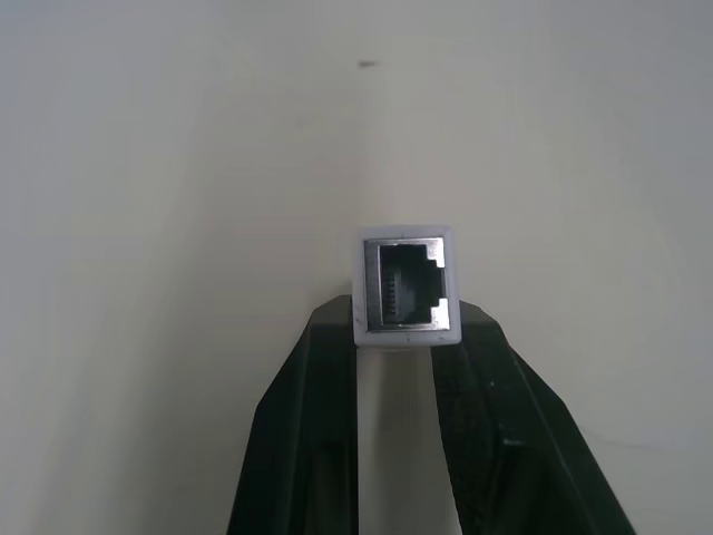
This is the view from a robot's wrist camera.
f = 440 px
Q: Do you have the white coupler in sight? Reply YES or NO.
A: YES
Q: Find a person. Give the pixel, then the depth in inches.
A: not in the image
